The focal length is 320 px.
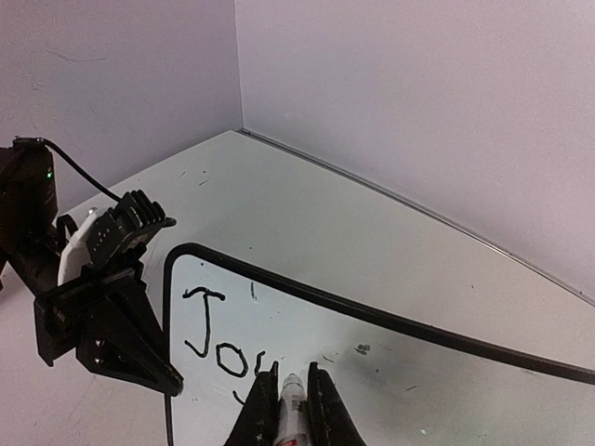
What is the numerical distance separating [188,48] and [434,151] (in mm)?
542

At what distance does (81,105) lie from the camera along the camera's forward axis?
1.600 feet

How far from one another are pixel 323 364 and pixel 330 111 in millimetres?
545

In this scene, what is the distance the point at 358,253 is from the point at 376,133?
9.40 inches

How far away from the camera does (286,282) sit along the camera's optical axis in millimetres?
143

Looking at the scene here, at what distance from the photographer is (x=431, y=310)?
365 millimetres

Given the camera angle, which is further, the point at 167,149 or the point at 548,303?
the point at 167,149

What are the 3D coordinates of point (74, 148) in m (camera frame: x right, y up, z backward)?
(-0.418, 0.146, -0.515)

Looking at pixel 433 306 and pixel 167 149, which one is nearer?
pixel 433 306

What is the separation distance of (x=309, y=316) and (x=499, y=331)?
1.105 ft

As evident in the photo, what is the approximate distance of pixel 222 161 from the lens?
65.4 centimetres

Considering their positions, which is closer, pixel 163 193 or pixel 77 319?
pixel 77 319

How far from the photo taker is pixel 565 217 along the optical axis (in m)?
0.359

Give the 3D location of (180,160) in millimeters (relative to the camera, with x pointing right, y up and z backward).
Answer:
(-238, 138, -661)

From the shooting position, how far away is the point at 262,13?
0.583 m

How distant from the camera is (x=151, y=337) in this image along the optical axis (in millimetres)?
194

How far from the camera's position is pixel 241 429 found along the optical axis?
0.062 metres

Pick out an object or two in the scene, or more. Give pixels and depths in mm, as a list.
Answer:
- marker (293,401): 74 mm
- board (400,362): 126 mm
- lettering (207,325): 165 mm
